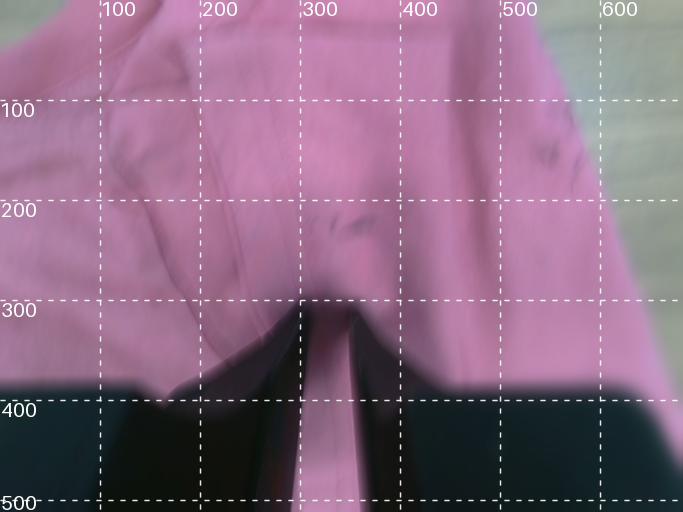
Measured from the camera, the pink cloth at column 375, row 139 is 13.6 centimetres away.
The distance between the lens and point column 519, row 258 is 14.5 centimetres.
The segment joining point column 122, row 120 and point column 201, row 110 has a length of 2.4 centimetres.
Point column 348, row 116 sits 13.4 centimetres from the camera.
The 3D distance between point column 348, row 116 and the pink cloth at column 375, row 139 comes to 1.1 centimetres.
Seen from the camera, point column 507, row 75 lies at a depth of 13.3 centimetres.
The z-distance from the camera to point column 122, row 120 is 12.8 centimetres.
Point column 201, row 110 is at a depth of 12.9 centimetres.
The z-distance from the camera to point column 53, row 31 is 12.0 centimetres.
